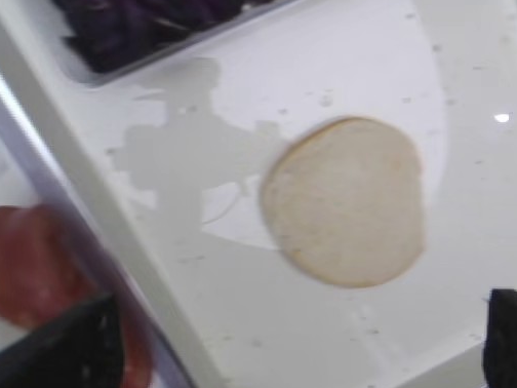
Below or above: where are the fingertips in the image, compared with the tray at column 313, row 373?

above

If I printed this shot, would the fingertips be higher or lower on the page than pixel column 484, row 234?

lower

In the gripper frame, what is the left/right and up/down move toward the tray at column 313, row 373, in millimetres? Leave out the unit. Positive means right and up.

[7, -121]

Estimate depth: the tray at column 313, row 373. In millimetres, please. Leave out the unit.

288

